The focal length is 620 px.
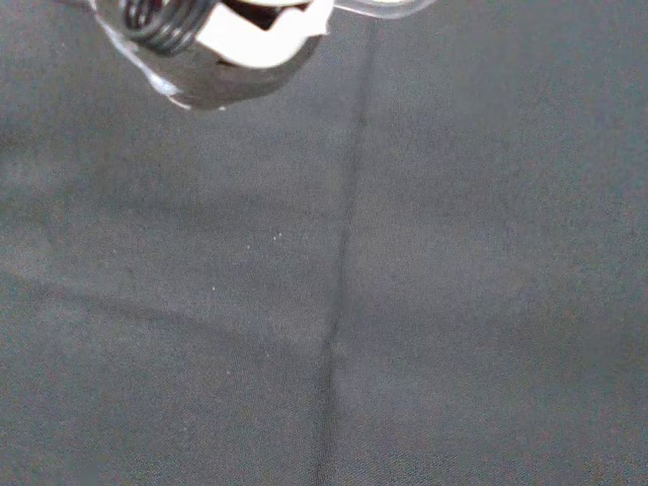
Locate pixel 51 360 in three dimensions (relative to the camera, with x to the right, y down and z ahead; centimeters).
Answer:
(-10.5, 4.4, 23.7)

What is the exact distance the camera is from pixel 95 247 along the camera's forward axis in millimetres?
261

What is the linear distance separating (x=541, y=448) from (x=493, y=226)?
10.7cm

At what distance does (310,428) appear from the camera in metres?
0.247

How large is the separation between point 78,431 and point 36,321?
0.047m

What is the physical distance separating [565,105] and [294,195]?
0.590ft

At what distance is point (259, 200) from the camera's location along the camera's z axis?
28.9 centimetres

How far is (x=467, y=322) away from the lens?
28.4cm

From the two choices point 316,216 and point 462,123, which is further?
point 462,123

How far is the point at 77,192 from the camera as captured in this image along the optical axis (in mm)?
270

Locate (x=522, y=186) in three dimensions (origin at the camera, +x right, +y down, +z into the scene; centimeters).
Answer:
(10.4, -3.0, 32.9)

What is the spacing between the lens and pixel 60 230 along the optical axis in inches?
10.26

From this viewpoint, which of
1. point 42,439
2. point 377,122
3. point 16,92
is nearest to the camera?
point 42,439

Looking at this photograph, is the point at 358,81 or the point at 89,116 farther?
the point at 358,81

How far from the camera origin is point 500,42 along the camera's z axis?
0.377 metres

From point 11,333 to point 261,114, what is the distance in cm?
15.1

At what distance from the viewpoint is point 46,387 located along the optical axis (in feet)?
0.762

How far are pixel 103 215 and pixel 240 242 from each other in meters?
0.059

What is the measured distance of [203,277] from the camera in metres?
0.265

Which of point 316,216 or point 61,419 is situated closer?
point 61,419

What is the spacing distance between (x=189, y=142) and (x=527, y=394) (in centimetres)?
19.3

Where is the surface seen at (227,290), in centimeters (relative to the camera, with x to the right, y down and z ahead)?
(-4.3, 2.0, 26.5)

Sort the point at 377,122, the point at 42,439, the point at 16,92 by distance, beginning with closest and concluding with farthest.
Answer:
1. the point at 42,439
2. the point at 16,92
3. the point at 377,122
